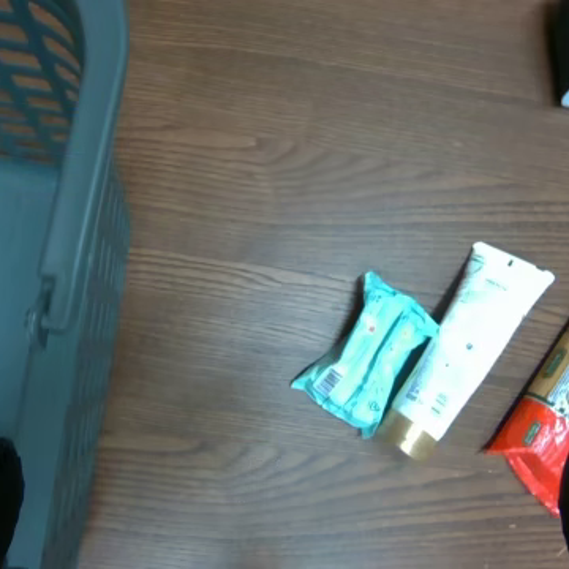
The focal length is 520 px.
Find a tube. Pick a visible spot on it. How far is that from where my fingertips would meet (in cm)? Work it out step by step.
Where the fingertips would meet: pixel (279, 467), depth ≈ 9.5 cm
Tube: pixel (504, 283), depth ≈ 46.3 cm
Forward = object depth - fingertip depth = 46.3 - 9.5 = 36.8 cm
Right of the fingertips ≈ 20.0 cm
Down from the fingertips ≈ -3.6 cm
Total distance = √(forward² + right² + down²) = √(36.8² + 20.0² + (-3.6)²) = 42.0 cm
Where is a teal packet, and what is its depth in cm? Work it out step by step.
Position in the image: (346, 381)
Opposite edges: (330, 411), (408, 296)
Size in the image = √((408 - 330)² + (411 - 296)²) = 139 px
Actual size ≈ 12.2 cm
Distance from the camera = focal length × actual size / size in the image = 520 × 12.2 / 139 = 45.6 cm
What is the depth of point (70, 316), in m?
0.194
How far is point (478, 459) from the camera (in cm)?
47.3
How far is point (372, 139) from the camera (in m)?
0.504
